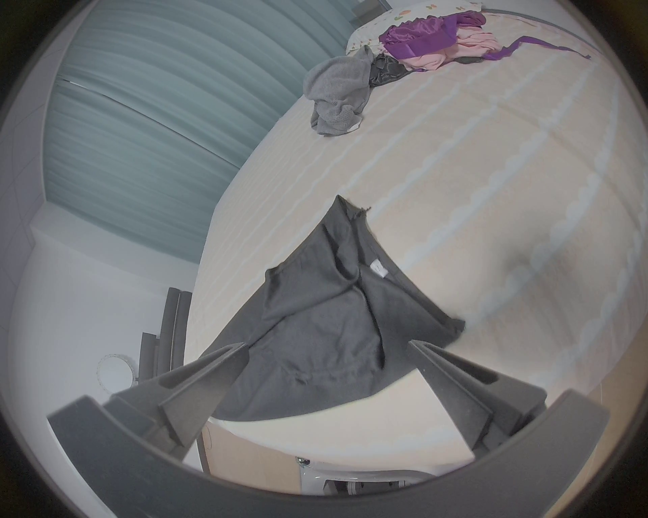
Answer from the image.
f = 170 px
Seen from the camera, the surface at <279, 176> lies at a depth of 18.0 inches.
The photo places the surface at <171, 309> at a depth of 66.2 inches.
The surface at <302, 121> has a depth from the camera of 21.3 inches.
